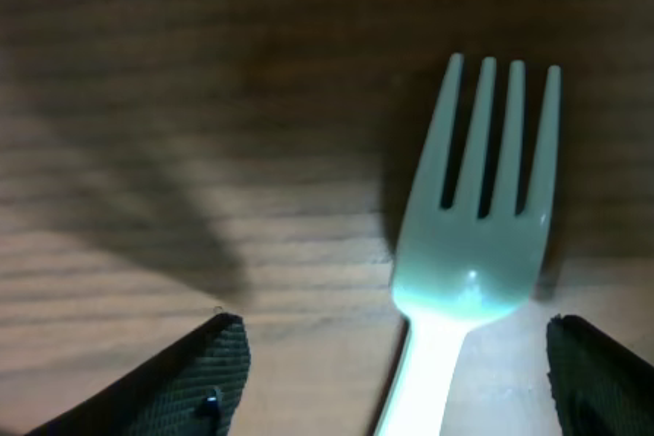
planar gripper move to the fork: 1.4cm right, 2.7cm up
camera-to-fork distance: 7.7cm
